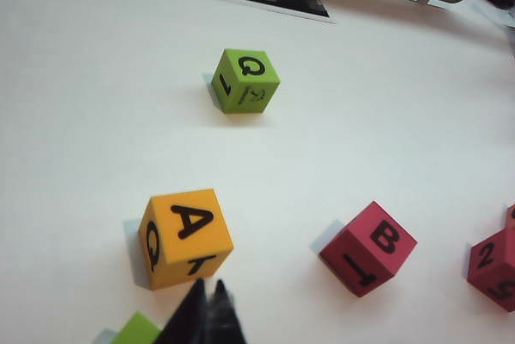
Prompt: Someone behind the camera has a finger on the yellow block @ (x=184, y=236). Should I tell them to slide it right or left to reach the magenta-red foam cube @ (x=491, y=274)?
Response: right

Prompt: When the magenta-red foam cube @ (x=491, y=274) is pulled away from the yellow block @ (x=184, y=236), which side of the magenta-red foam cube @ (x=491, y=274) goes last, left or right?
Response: left

